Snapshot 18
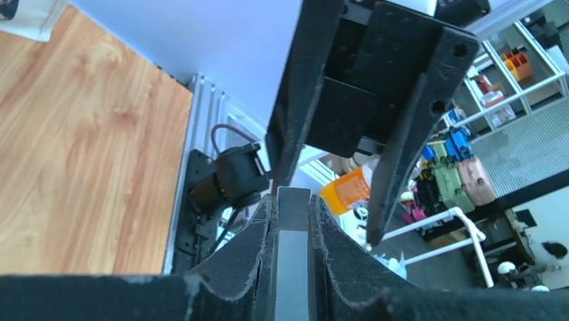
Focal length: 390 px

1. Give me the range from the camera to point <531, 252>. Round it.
around 3.6 m
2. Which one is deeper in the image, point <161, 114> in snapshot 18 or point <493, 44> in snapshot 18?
point <493, 44> in snapshot 18
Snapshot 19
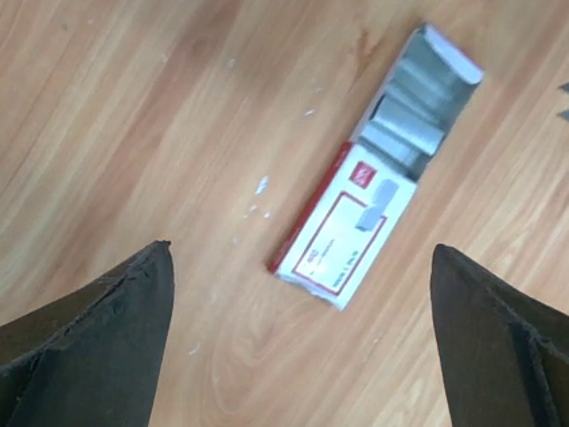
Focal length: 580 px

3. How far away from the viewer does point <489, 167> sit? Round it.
around 0.3 m
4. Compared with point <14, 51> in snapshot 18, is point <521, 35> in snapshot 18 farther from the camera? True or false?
true
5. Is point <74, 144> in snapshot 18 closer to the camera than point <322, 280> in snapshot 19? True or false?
false
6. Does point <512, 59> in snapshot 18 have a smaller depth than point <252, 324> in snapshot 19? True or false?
false
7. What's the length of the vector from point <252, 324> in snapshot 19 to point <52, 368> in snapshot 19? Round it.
around 0.2 m
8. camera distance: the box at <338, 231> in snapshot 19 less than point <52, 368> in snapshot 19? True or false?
false
